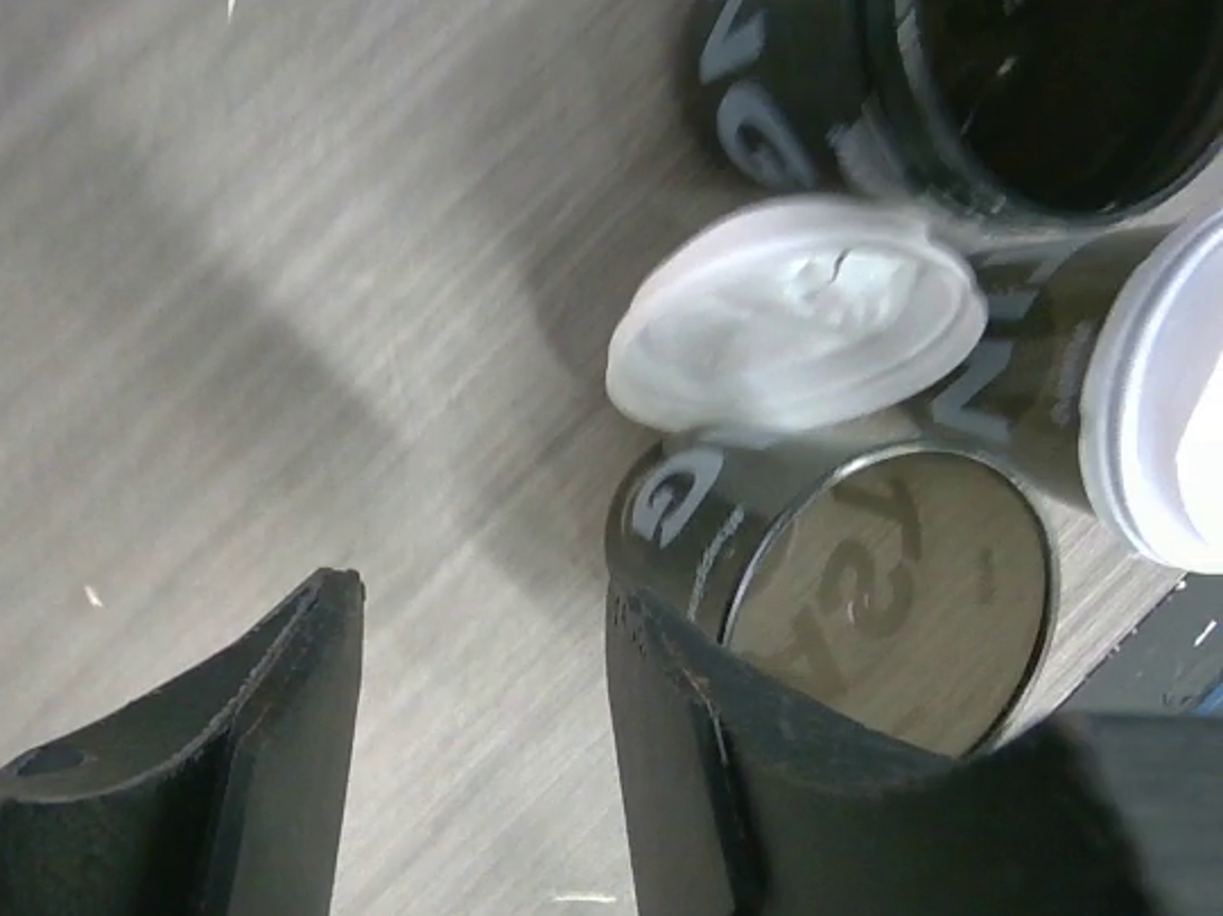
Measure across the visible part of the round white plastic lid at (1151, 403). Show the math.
Physical size ≈ 6.9 cm
Edge pixels: (1151, 254), (1151, 557)
Size in the image = 557 - 254 = 303 px
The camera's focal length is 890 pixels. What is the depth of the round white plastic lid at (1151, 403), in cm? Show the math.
Distance = focal length × physical size / size in the image = 890 × 6.9 / 303 = 20.3 cm
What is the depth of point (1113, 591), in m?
0.340
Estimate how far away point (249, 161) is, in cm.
21.5
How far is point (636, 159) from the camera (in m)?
0.244
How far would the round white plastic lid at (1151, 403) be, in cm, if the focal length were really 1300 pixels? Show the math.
Distance = focal length × physical size / size in the image = 1300 × 6.9 / 303 = 29.6 cm
